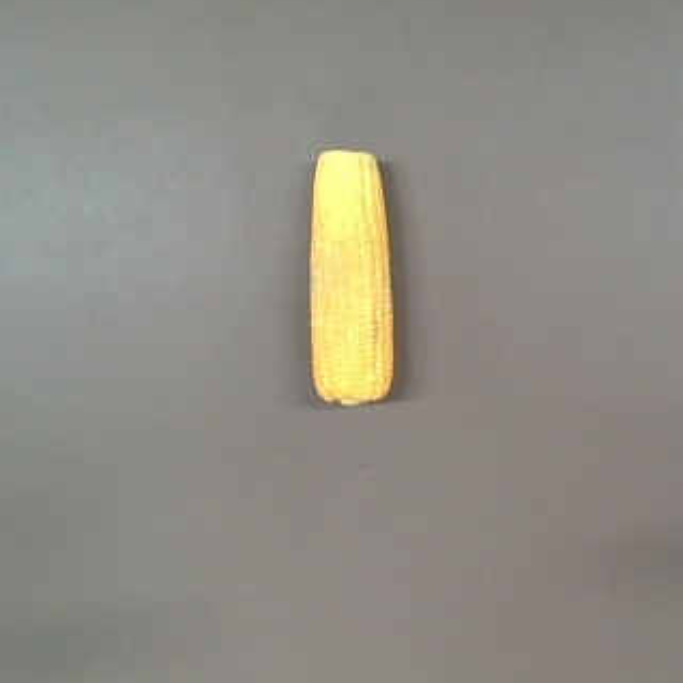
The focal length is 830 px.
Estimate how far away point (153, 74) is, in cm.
51.9
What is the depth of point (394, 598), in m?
0.604
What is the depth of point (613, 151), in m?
0.531
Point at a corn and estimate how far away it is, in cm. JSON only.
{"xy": [351, 271], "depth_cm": 51.0}
